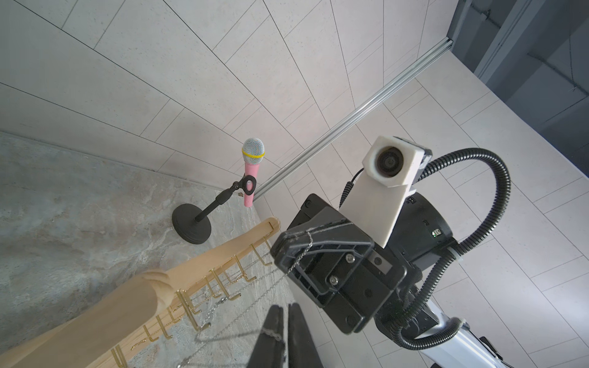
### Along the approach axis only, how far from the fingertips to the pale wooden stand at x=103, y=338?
roughly 1.8 centimeters

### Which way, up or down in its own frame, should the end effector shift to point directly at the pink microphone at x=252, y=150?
down

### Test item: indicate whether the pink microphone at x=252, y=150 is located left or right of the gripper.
left

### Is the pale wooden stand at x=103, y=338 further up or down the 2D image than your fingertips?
down

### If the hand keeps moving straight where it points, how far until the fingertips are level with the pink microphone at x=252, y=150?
roughly 36.6 centimeters

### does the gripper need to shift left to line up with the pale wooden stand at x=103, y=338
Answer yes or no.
yes

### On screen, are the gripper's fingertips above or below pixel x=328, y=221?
below

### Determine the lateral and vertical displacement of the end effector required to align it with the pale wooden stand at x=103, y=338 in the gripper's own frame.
12.1 centimeters to the left and 5.3 centimeters down

